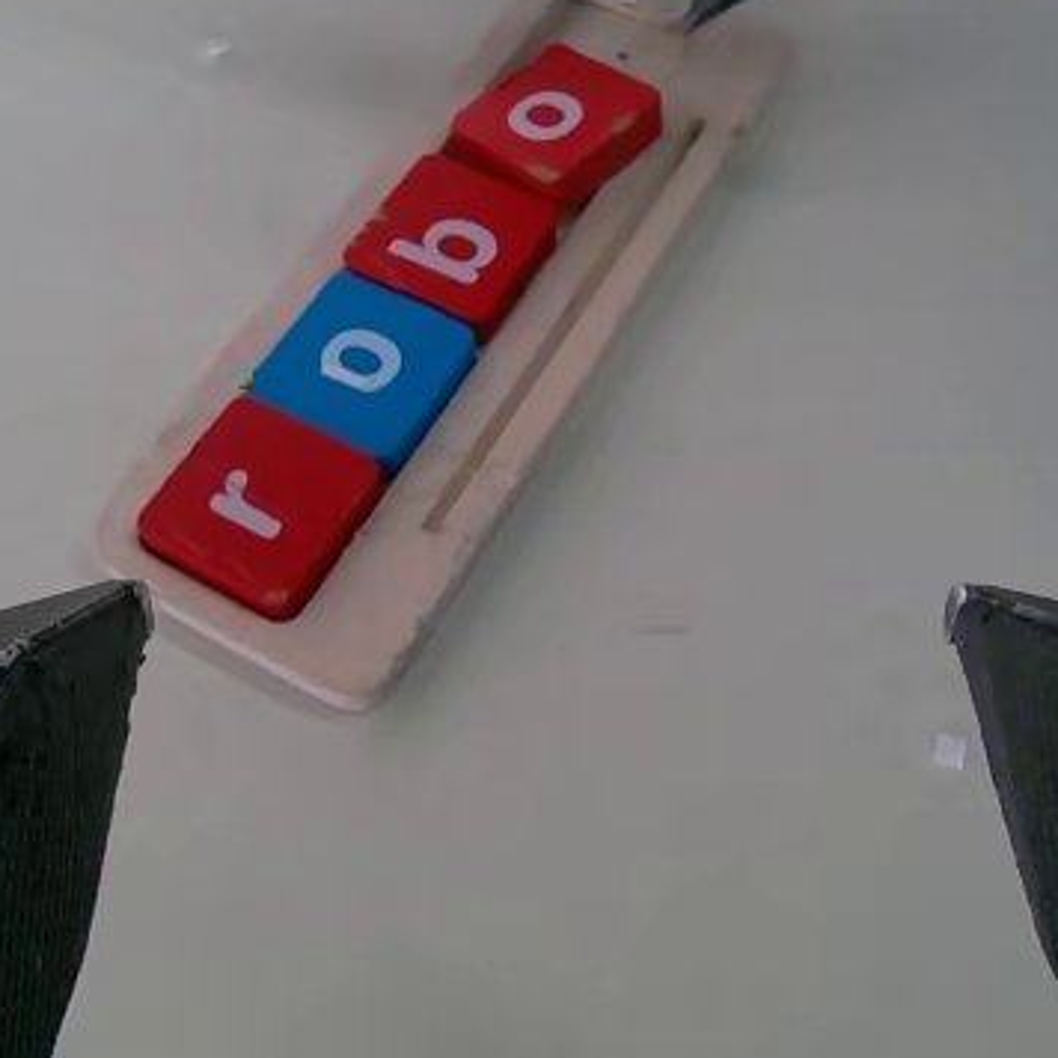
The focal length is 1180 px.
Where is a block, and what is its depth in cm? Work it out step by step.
Pixel: (456, 236)
Endpoints: (386, 202), (528, 278)
Span in pixels = √((528 − 386)² + (278 − 202)²) = 161 px
Physical span ≈ 3.1 cm
Distance = focal length × physical span / span in pixels = 1180 × 3.1 / 161 = 22.7 cm
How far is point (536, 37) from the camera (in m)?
0.25
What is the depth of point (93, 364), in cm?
21.6
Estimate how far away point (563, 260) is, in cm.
21.8
